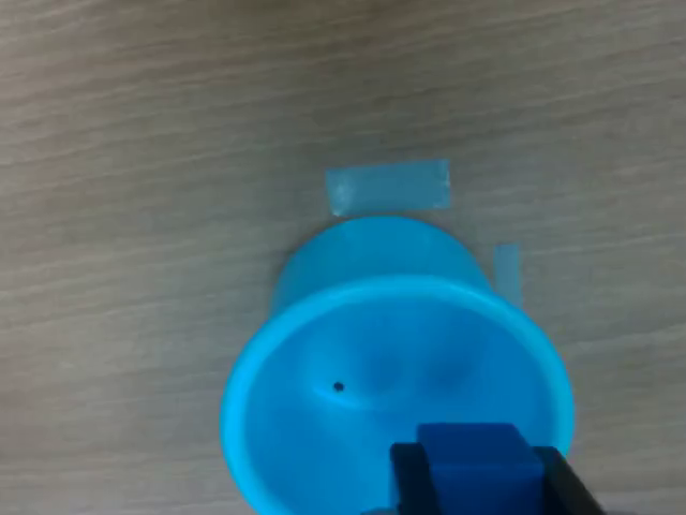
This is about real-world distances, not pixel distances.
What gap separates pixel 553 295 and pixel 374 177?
3.31 inches

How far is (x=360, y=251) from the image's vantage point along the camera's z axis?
205 millimetres

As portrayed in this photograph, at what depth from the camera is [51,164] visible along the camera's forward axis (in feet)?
0.76

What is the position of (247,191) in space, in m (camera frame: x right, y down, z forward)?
(-0.034, -0.024, 0.235)

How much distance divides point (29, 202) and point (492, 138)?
0.17 m

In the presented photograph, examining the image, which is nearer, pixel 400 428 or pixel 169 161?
pixel 169 161

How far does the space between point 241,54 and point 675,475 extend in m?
0.25

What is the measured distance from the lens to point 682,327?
259 mm

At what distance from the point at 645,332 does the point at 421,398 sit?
9.2 cm

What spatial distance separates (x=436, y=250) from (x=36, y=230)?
0.14 metres

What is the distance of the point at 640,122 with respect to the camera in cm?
22.7

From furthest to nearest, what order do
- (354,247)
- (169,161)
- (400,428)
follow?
(400,428)
(169,161)
(354,247)

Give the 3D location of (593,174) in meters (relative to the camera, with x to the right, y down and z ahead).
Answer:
(0.089, -0.030, 0.234)

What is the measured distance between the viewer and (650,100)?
0.734 ft

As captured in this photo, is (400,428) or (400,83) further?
(400,428)

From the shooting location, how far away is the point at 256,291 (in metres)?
0.25

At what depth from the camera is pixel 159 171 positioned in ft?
0.76

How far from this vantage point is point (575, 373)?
0.27 m

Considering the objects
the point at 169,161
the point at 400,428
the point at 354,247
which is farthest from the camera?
the point at 400,428

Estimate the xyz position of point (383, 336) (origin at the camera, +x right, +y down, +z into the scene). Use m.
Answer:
(0.016, 0.030, 0.255)

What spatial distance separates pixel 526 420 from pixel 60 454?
19.7 cm

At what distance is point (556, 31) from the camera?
0.705 feet

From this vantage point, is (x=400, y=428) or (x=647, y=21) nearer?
(x=647, y=21)
